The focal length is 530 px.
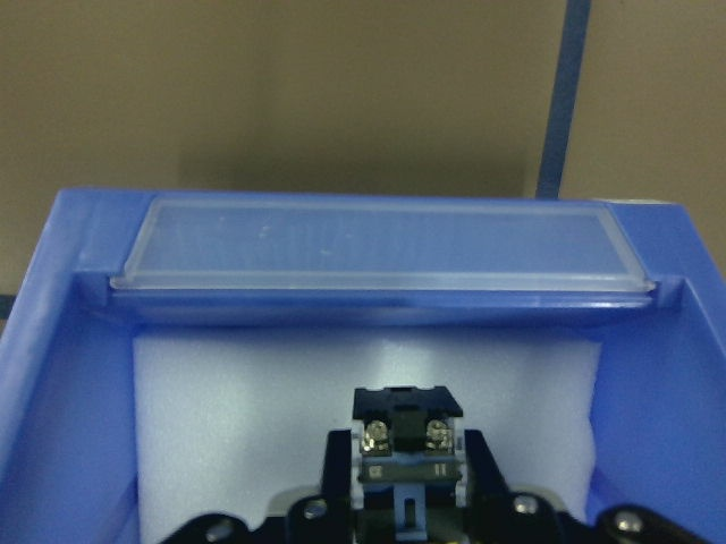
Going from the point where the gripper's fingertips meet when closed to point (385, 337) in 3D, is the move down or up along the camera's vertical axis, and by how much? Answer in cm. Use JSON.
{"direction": "up", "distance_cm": 3.4}

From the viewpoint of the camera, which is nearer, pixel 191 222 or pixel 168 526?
pixel 191 222

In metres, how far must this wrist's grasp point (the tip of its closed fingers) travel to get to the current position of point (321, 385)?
0.044

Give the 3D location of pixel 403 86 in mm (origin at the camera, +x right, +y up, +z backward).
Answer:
(15, 74, -210)

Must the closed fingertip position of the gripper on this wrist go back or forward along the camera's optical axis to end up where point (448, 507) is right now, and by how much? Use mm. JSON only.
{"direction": "back", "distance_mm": 27}

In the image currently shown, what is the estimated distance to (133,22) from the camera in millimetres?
197

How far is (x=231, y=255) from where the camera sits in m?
0.148

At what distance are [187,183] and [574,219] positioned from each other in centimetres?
14.3

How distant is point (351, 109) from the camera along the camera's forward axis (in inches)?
8.23

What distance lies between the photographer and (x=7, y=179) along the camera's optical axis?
20.1cm

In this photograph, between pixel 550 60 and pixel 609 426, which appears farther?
pixel 550 60

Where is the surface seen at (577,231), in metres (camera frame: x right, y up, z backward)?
(0.066, 0.013, -0.165)

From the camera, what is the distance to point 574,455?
7.92 inches

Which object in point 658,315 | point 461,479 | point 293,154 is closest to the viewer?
point 461,479

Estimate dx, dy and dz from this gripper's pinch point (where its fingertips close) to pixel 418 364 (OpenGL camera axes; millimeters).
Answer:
(7, 24, -33)

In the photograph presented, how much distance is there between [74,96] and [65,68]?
0.011 metres

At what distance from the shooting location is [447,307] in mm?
155

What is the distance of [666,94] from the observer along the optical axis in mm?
220

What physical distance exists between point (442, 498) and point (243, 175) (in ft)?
0.458

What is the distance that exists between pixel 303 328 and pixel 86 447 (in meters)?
0.074

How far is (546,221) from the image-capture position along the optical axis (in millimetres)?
166

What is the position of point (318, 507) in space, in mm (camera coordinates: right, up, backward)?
(-10, -50, -113)

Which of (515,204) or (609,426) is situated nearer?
(515,204)

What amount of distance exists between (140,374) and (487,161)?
15.5 centimetres

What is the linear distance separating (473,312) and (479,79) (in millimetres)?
104

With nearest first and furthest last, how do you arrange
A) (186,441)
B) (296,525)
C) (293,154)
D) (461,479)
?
(296,525) → (461,479) → (186,441) → (293,154)

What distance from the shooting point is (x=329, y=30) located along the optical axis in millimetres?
204
